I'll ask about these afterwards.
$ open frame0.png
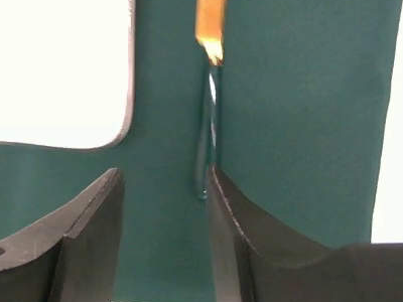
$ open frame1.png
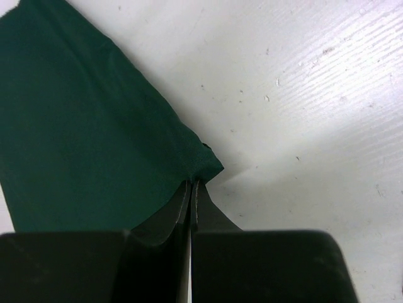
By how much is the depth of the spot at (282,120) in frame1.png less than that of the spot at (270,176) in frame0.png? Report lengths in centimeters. 8.6 centimetres
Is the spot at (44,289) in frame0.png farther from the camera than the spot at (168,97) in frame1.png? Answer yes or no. No
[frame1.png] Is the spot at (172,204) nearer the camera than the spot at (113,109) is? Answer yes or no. Yes
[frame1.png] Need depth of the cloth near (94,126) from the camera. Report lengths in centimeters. About 22.2 centimetres
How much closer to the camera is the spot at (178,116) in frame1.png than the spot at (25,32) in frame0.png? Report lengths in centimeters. 7.2 centimetres
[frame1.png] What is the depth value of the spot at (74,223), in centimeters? About 25.6 centimetres
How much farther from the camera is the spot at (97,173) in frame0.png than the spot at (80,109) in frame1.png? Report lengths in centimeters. 5.5 centimetres
